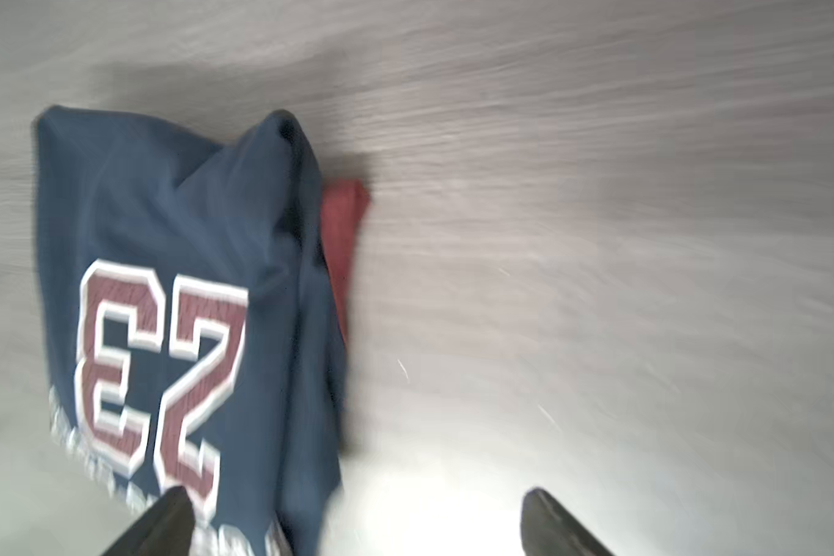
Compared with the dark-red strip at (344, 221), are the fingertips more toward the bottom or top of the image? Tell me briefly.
The fingertips are closer to the bottom edge than the dark-red strip at (344, 221).
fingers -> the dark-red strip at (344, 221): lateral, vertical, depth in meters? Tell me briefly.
Go 0.006m to the left, 0.017m up and 0.130m forward.
